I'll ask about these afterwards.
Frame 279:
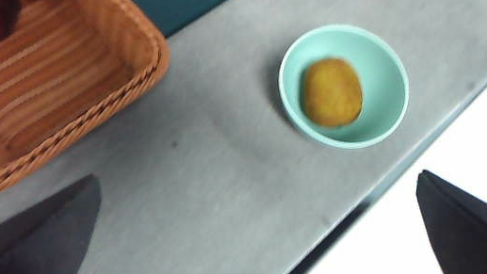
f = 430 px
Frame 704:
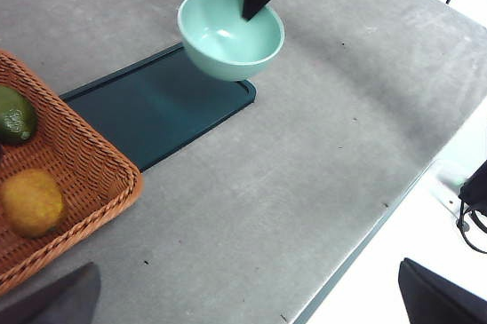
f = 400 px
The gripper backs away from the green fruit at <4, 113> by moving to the right.
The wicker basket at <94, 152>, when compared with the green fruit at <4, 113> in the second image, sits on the right.
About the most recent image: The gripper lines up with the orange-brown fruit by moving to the left.
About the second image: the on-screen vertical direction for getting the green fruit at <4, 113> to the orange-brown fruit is down
